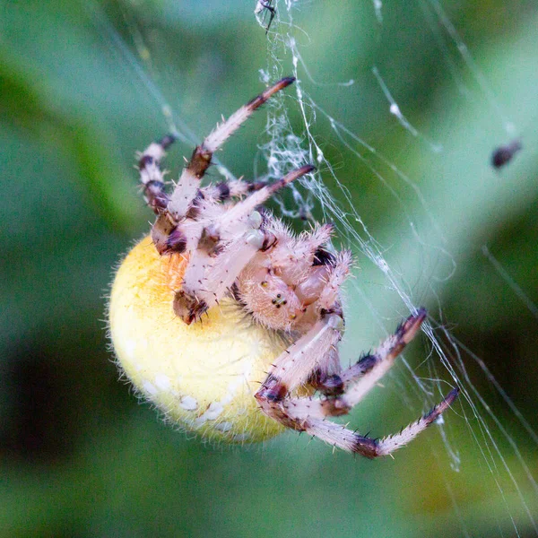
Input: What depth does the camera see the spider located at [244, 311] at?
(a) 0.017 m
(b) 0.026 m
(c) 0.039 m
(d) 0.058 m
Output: (d)
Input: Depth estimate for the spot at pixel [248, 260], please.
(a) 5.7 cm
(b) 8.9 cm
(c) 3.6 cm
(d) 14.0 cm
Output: (a)
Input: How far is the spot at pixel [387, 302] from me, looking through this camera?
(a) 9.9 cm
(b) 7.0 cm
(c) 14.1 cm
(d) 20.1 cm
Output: (b)
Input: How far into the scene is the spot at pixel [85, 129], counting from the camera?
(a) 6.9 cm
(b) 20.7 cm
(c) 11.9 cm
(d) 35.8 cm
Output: (a)
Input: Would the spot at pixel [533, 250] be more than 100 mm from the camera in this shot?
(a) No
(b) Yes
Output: (a)
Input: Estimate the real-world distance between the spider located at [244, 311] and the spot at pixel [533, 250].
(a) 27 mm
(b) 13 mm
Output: (a)
